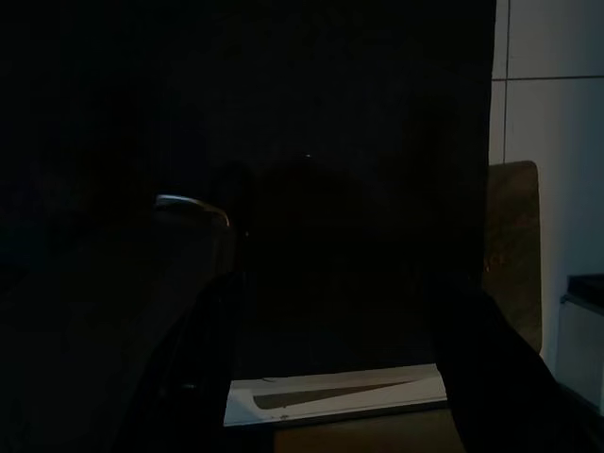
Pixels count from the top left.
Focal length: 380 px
Say whether pixel x=334, y=92 sits closer to the lens than pixel x=248, y=414 does.
[A] Yes
[B] No
A
Please give distance of pixel x=334, y=92 from pixel x=248, y=414.
[A] 688 millimeters
[B] 1051 millimeters
A
570 millimeters — is pixel x=315, y=363 closer than that to the camera?
[A] No
[B] Yes
A
Estimate how far from the lens pixel x=509, y=218 is.
[A] 1195 millimeters
[B] 738 millimeters
[C] 1936 millimeters
B
